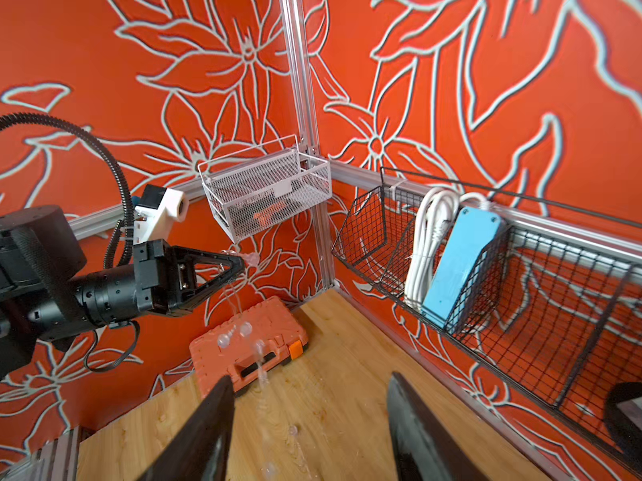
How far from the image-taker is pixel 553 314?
0.399 meters

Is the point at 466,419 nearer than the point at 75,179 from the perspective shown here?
No

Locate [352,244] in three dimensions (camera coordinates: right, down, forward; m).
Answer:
(0.087, 0.010, 0.760)

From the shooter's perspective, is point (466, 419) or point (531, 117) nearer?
point (531, 117)

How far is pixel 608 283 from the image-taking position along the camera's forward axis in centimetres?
33.4

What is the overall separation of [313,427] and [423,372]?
0.271 meters

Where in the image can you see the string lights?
(244, 329)

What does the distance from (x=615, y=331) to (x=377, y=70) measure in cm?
48.3

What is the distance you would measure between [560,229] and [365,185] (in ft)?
1.064

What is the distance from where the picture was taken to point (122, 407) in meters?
0.674

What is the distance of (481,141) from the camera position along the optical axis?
384mm

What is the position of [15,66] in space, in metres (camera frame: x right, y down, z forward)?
(-0.463, -0.245, 0.384)

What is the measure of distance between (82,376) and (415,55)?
35.18 inches

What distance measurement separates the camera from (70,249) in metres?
0.257

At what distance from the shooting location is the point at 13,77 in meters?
0.387

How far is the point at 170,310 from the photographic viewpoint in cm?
28.2

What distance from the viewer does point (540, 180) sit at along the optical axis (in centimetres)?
34.6

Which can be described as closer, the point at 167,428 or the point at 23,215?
the point at 23,215
